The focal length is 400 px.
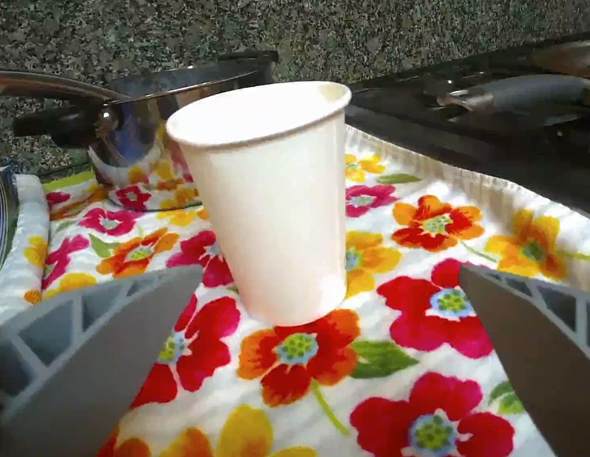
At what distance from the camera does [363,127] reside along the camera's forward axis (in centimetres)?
42.9

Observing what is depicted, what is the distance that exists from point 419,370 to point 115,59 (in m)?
0.53

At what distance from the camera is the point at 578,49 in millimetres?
402

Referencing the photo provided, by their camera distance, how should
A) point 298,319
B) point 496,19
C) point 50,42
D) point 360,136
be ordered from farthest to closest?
point 496,19
point 50,42
point 360,136
point 298,319

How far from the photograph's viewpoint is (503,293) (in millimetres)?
89

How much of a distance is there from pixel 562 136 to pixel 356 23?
435 millimetres

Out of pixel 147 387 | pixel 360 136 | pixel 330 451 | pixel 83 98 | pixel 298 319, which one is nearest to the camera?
pixel 330 451

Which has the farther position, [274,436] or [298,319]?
[298,319]

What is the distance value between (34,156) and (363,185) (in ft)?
1.51

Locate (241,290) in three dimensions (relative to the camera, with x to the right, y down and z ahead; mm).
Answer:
(-27, 32, 207)

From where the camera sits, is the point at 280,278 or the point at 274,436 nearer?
the point at 274,436

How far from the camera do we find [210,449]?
0.484ft

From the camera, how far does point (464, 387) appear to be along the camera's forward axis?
152 mm

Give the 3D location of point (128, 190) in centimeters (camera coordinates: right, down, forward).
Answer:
(-14.9, -3.1, 35.3)

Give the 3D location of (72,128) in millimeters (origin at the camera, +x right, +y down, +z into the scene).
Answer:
(-159, -67, 270)

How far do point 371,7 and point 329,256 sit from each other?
0.59 metres

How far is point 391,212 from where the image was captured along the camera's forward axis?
0.936 ft

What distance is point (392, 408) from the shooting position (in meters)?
0.15

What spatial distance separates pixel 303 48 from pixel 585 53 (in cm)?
40.4

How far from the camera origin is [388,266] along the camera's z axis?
0.756 ft

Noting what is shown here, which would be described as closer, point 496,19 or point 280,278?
point 280,278

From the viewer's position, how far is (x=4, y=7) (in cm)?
42.6

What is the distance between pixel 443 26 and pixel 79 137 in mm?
684
